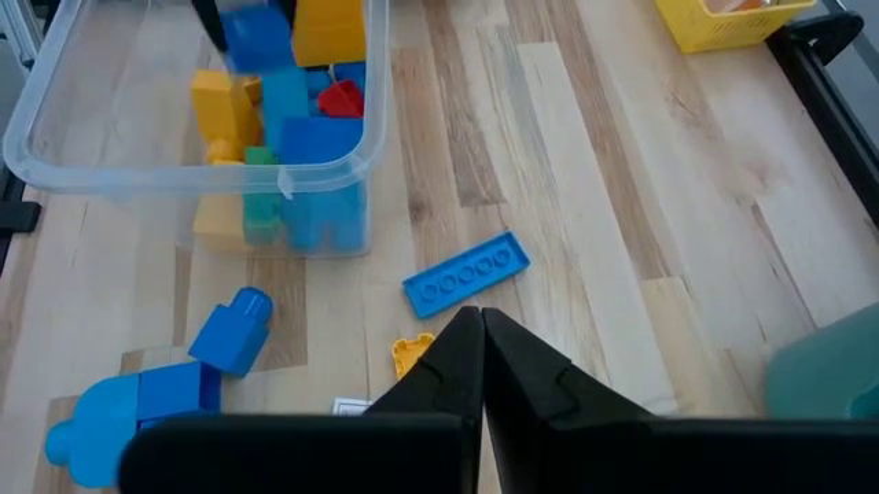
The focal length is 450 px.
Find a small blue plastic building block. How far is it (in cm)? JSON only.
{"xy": [492, 261], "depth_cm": 34.9}
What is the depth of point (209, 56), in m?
0.440
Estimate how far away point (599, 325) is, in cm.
34.4
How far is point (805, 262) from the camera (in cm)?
37.1
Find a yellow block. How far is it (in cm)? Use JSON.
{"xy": [227, 115], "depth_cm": 34.7}
